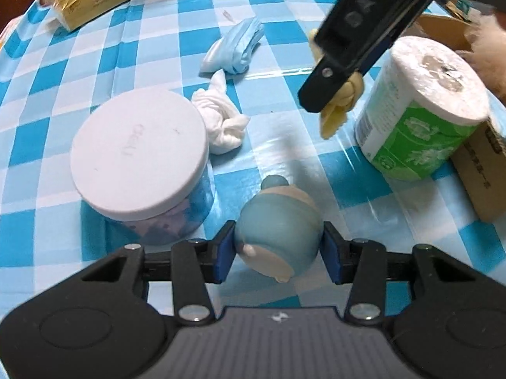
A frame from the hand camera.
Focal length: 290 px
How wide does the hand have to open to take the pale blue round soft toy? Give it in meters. 0.041 metres
